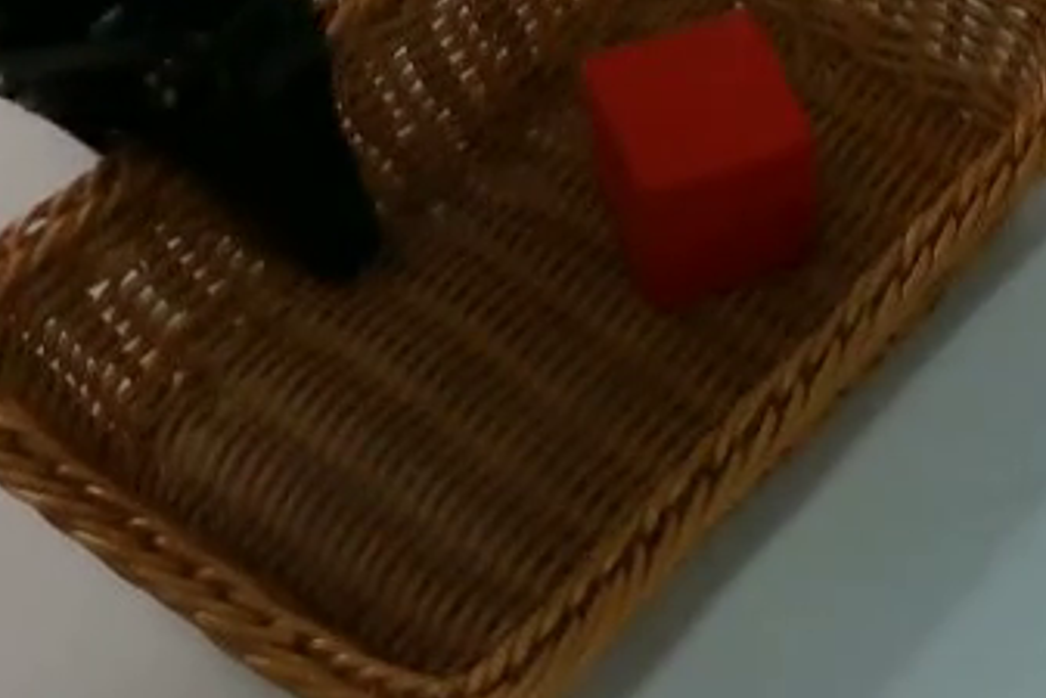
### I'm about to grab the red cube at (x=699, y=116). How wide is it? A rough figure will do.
2 in wide.

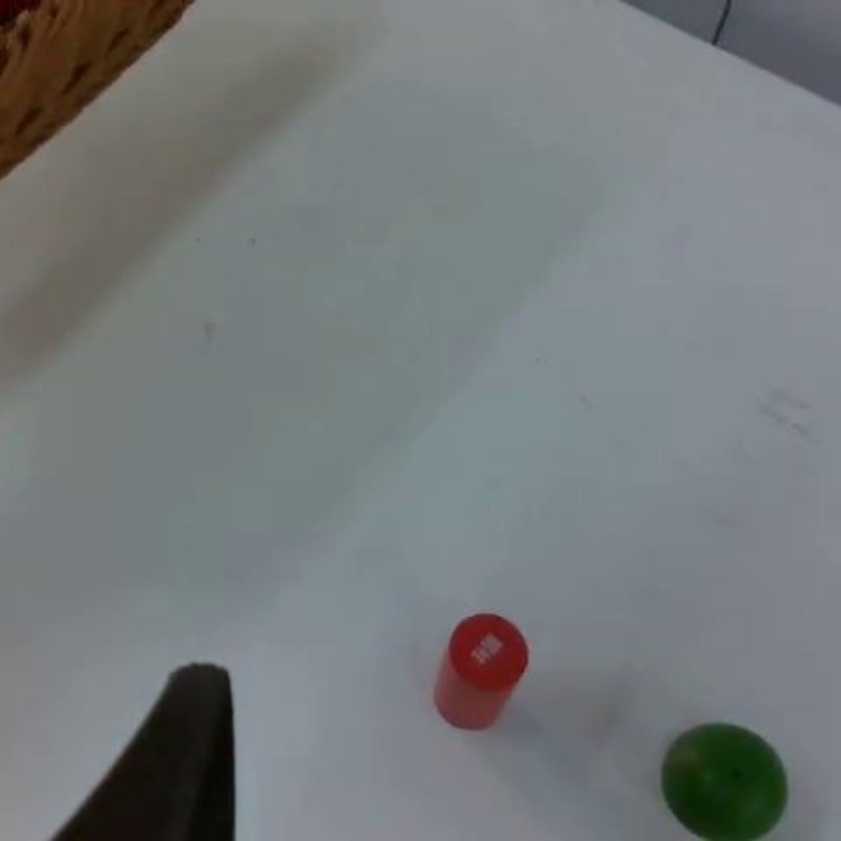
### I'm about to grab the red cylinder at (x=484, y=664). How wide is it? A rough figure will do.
1 in wide.

